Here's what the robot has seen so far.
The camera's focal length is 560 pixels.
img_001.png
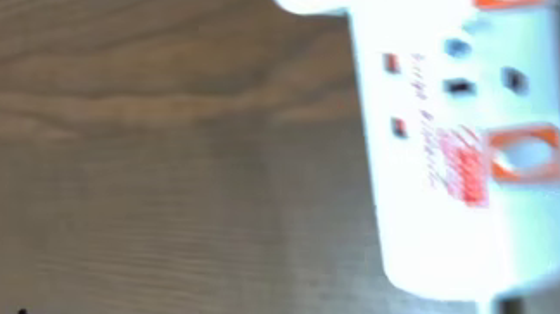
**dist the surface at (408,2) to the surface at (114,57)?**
The distance is about 18.1 cm.

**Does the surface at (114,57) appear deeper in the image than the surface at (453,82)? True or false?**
true

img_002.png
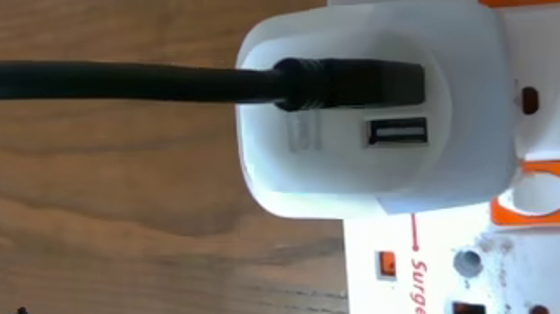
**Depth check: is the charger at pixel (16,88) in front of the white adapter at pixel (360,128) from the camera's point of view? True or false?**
true

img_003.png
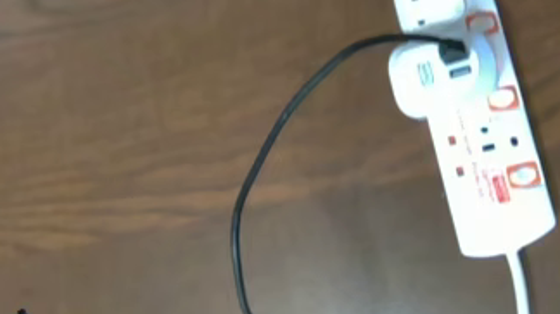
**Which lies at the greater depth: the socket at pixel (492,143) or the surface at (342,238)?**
The surface at (342,238) lies farther out.

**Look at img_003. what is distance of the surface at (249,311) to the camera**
About 45.6 cm.

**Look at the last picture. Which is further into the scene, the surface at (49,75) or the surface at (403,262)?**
The more distant is the surface at (49,75).

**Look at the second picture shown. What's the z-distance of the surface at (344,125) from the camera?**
That's 12.5 cm.

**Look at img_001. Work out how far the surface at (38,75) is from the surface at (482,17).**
It comes to 27.5 cm.

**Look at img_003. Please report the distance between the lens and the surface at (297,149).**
I'd say 45.4 cm.

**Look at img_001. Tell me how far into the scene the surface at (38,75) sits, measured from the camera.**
Roughly 34.8 cm from the viewpoint.

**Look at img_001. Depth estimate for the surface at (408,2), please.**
The camera is 18.2 cm from the surface at (408,2).

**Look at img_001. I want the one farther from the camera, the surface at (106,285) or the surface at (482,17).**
The surface at (106,285) is farther.

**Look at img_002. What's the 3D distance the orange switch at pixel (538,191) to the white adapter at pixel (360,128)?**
Roughly 5.2 cm.

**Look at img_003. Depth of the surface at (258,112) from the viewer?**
Looks like 46.9 cm.

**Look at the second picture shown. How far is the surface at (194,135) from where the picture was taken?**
Maybe 22.3 cm.

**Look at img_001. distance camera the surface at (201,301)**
The camera is 29.9 cm from the surface at (201,301).

